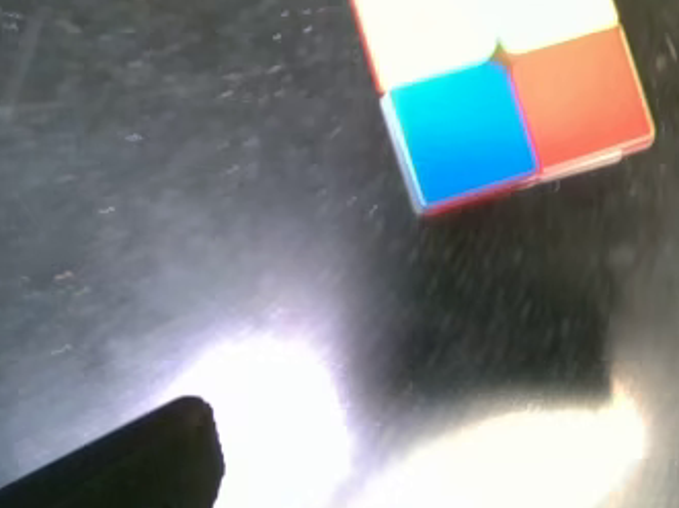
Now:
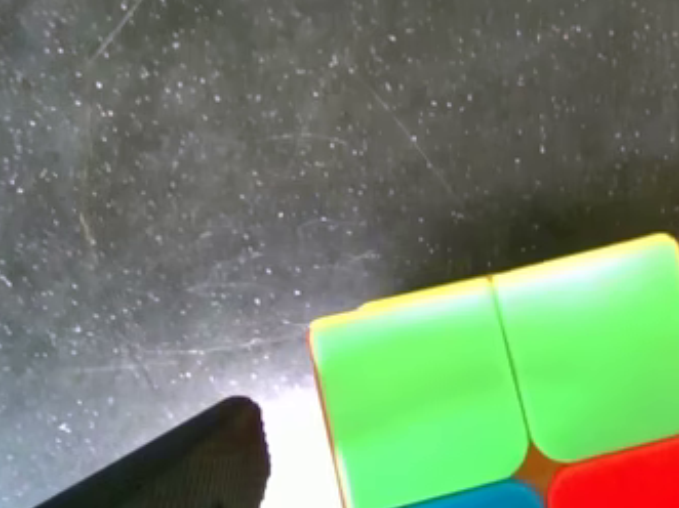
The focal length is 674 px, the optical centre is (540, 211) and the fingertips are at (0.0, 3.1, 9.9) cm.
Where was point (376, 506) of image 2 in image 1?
[402, 80]
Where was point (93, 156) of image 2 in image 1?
out of view
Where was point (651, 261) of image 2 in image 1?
out of view
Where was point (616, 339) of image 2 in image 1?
out of view
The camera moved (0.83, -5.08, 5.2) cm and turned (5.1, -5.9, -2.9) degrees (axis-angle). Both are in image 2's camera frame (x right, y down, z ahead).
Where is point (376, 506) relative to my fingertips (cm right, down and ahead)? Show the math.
In image 1: (402, 80)
Lens distortion: small
Corrected for the turn = (402, 80) rotated by (-5.1, 5.9, 2.9) degrees = (480, 138)
Parallax in y = 138 - 506 = -368 px
Pixels from centre = 138 - 211 = -73 px
Depth = (focal length × move down - pixels from centre × move ahead) / parallax = (674 × (-5.08) - (-73) × 5.2) / (-368) = (-3423.92 - (-379.6)) / (-368) = -3044.32 / (-368) = 8.3 cm
Right of the camera = (x - centre x) × depth / focal length = (376 - 540) × 8.3 / 674 = -2.0 cm
Down from the camera = (y - centre y) × depth / focal length = (506 - 211) × 8.3 / 674 = 3.6 cm
From the fingertips = (right, down, depth) - fingertips = (-2.0, 3.6, 8.3) - (0.0, 3.1, 9.9) = (-2.0, 0.5, -1.6) cm
Between the fingers? maybe
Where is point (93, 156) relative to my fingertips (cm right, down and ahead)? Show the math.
In image 1: out of view, so can't triangulate
Depth ≈ 13.7 cm
Right of the camera = (x - centre x) × depth / focal length = (93 - 540) × 13.7 / 674 = -9.1 cm
Down from the camera = (y - centre y) × depth / focal length = (156 - 211) × 13.7 / 674 = -1.1 cm
From the fingertips = (right, down, depth) - fingertips = (-9.1, -1.1, 13.7) - (0.0, 3.1, 9.9) = (-9.1, -4.2, 3.8) cm
Between the fingers? no
